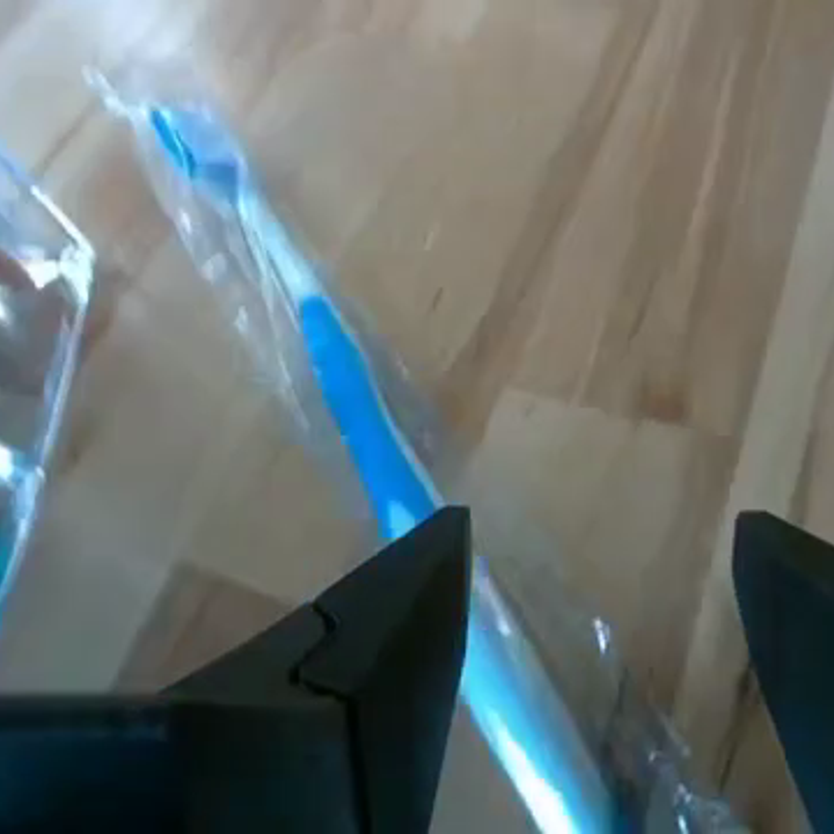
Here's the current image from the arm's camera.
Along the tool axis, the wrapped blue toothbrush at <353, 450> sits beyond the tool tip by 2.6 cm.
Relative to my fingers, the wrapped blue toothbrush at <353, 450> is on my left.
